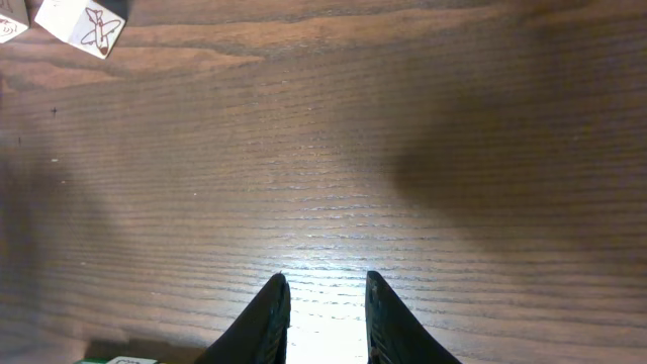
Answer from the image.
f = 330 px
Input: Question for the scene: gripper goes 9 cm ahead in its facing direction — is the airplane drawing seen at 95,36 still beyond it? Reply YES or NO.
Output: YES
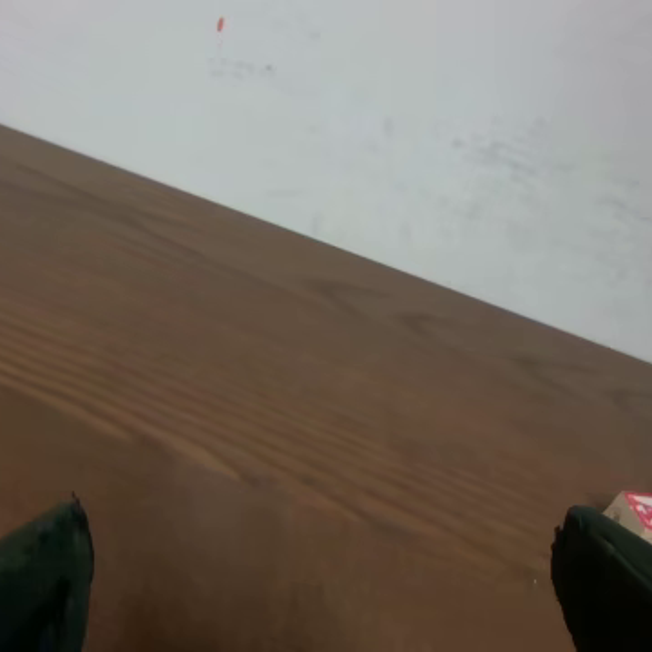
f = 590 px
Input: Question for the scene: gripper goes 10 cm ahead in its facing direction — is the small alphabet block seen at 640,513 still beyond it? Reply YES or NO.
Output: YES
